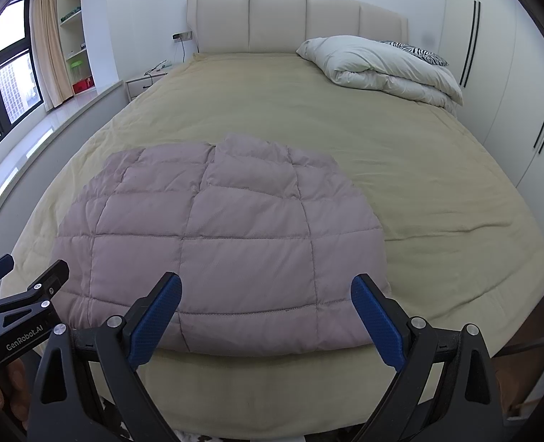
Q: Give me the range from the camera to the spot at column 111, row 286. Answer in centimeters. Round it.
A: The spot at column 111, row 286 sits about 20 cm away.
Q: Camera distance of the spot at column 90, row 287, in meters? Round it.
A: I'd estimate 0.19 m.
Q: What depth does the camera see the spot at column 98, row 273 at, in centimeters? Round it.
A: It's 21 cm away.
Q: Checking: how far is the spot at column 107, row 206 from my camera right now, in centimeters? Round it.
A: The depth is 27 cm.
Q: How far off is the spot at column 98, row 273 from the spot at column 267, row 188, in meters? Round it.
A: approx 0.26 m
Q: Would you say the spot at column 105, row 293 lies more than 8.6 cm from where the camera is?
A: yes
